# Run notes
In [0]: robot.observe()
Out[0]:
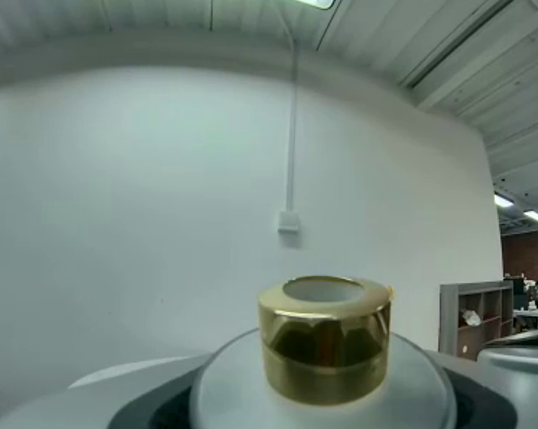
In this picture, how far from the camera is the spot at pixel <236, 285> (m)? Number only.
0.92
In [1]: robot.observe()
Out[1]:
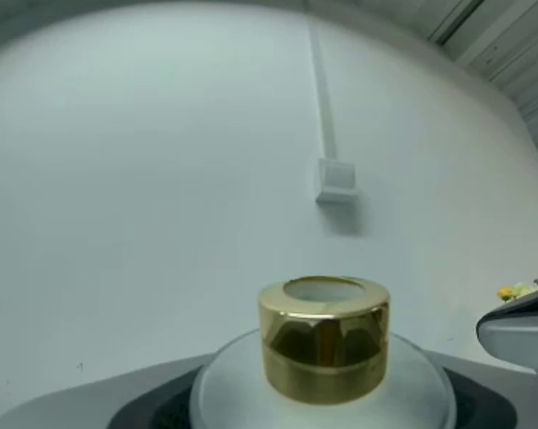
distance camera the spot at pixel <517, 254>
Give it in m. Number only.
0.52
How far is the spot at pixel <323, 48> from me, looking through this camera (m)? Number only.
0.69
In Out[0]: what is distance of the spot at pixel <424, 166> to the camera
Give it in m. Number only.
1.26
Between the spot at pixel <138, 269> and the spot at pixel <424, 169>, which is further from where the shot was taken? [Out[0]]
spot at pixel <424, 169>
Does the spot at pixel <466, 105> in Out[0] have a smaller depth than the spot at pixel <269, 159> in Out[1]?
No
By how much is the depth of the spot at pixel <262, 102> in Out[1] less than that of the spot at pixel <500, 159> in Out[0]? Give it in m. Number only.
1.30
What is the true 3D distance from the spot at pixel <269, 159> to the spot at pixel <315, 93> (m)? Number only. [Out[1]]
0.28
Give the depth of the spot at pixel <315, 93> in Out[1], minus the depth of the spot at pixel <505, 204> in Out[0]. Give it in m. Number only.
-1.80
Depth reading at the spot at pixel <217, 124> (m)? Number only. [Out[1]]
0.51
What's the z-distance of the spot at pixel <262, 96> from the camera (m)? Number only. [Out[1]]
0.56
